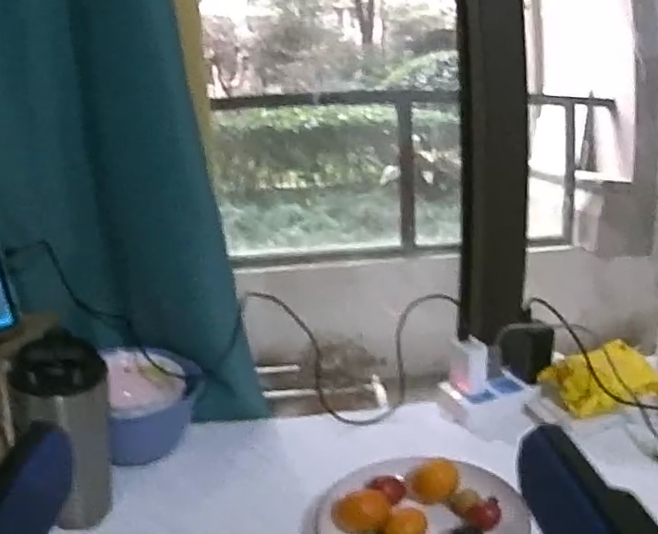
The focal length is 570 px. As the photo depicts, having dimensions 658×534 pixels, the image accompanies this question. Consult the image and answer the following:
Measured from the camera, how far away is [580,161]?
771mm

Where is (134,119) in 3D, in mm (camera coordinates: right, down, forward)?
(-179, -138, 491)

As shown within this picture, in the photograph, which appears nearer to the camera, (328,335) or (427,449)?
(427,449)

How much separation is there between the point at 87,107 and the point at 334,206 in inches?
13.82

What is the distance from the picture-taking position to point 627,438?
0.543 meters

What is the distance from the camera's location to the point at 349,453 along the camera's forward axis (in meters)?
0.572

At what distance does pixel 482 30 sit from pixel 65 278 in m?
0.586

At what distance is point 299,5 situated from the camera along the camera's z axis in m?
0.663

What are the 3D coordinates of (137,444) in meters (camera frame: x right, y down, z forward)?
(-0.187, 0.175, 0.515)

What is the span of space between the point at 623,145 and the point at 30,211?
0.829 meters

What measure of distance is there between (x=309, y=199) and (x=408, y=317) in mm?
228

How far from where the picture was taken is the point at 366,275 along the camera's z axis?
794 millimetres

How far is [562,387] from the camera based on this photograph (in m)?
0.590

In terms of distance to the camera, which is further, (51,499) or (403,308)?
(403,308)

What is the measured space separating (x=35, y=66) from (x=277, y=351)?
499 mm

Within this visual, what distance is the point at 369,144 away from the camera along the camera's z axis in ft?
2.411

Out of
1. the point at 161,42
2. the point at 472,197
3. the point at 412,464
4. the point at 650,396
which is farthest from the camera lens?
the point at 472,197

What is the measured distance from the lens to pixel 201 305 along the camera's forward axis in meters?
0.572

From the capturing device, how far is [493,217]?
0.683 metres

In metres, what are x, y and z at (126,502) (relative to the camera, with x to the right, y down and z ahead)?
(-0.190, 0.224, 0.479)

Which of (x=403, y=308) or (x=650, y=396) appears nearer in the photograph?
(x=650, y=396)

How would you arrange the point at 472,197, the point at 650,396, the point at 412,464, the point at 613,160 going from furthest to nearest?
the point at 613,160 → the point at 472,197 → the point at 650,396 → the point at 412,464

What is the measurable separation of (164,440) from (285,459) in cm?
12.6
